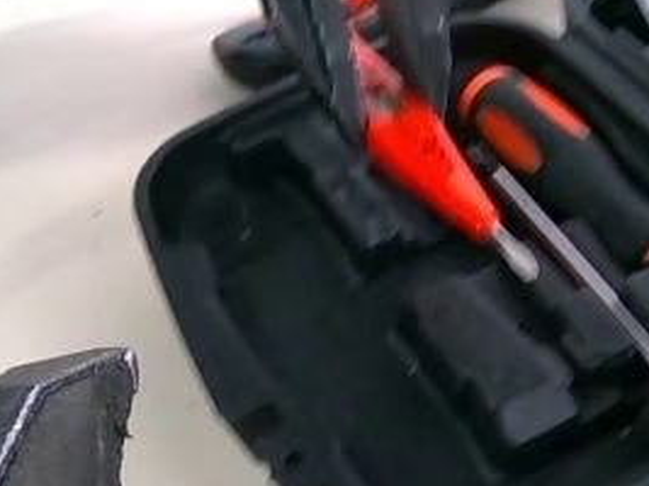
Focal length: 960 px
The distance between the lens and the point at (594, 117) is 28.3 cm.
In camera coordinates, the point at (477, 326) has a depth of 23.6 cm.
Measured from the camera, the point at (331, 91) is 26.2 cm away.
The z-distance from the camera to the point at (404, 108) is 27.3 cm.
